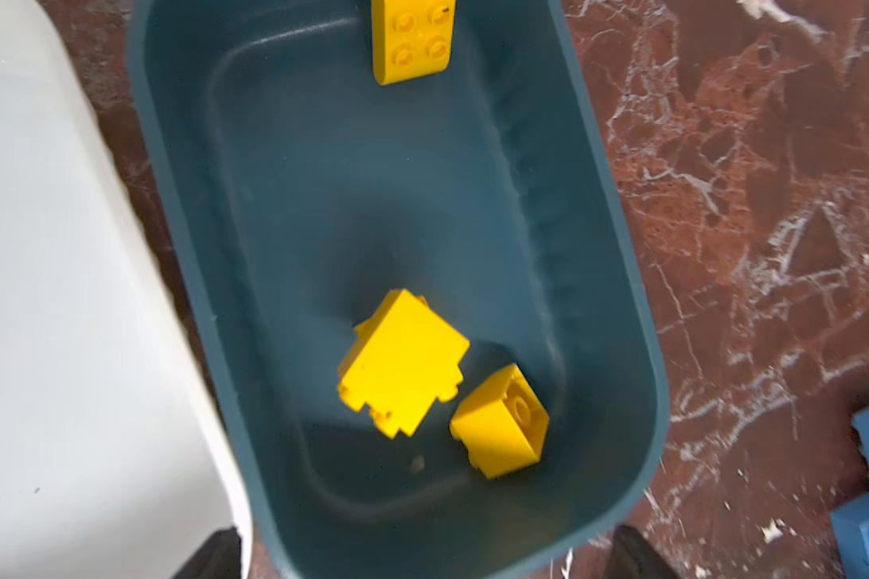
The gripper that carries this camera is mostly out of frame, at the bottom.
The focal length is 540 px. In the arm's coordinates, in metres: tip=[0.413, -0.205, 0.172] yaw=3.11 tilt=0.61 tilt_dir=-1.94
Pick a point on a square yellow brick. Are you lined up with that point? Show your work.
Square yellow brick: pixel (397, 371)
Going straight down, the gripper lands at: (338, 412)
Error right in the image: about 0.015 m
Error up in the image: about 0.022 m
Image right, in the arm's axes = (cos(yaw), sin(yaw)) = (cos(3.11), sin(3.11)) = (-1.000, 0.032)
Image up, in the arm's axes = (-sin(yaw), cos(yaw)) = (-0.032, -1.000)
Move = error right * image right + error up * image up = 0.015 * (-1.000, 0.032) + 0.022 * (-0.032, -1.000) = (-0.016, -0.022) m
Goal = tip + move = (0.413, -0.205) + (-0.016, -0.022) = (0.397, -0.227) m
Distance to move = sqrt((-0.016)^2 + (-0.022)^2) = 0.027 m
Lined up (within 0.02 m)? 0.027 >= 0.02, so no
